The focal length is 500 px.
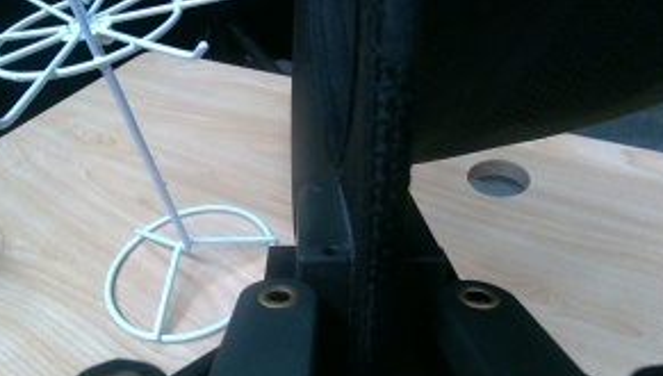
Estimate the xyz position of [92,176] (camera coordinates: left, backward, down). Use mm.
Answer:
(249, -499, -12)

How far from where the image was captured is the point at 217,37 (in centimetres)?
152.9

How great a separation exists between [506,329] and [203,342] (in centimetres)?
29.7

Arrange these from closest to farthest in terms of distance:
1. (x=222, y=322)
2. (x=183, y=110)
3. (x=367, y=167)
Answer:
(x=367, y=167) → (x=222, y=322) → (x=183, y=110)

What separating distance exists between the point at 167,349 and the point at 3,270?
19.2cm

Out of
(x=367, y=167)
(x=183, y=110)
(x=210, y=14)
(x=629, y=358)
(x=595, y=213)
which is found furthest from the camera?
(x=210, y=14)

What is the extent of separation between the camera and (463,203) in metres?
0.408

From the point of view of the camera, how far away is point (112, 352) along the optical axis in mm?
332

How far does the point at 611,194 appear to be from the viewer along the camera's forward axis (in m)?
0.399

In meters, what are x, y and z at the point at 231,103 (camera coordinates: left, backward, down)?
(0.119, -0.580, -0.099)

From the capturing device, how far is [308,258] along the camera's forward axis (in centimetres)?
7.8

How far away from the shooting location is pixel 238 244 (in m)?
0.398

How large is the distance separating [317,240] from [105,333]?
1.054ft

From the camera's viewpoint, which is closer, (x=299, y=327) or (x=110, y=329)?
(x=299, y=327)

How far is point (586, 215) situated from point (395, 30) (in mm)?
381

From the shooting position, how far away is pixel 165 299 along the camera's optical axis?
346 mm

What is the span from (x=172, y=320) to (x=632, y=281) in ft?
1.031

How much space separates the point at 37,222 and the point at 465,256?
0.386 m

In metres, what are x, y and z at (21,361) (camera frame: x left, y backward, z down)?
(0.219, -0.333, 0.123)

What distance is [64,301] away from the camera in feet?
1.219

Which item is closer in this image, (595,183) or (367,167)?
(367,167)

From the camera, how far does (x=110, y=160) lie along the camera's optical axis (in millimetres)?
517

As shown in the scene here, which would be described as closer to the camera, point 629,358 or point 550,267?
point 629,358
